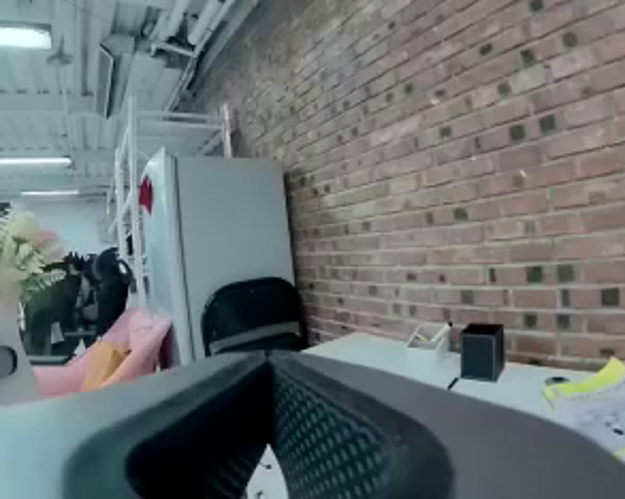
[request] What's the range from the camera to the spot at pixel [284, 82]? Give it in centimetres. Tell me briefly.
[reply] The distance from the camera to the spot at pixel [284, 82] is 143.2 centimetres.
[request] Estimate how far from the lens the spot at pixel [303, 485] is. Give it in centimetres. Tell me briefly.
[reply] The depth of the spot at pixel [303, 485] is 9.4 centimetres.
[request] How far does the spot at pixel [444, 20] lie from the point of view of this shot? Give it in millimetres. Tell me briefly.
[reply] The distance between the lens and the spot at pixel [444, 20] is 771 millimetres.
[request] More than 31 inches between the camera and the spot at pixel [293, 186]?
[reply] Yep
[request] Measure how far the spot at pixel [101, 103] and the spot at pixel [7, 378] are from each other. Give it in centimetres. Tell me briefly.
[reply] Straight-line distance, the spot at pixel [101, 103] to the spot at pixel [7, 378]: 334.8 centimetres.
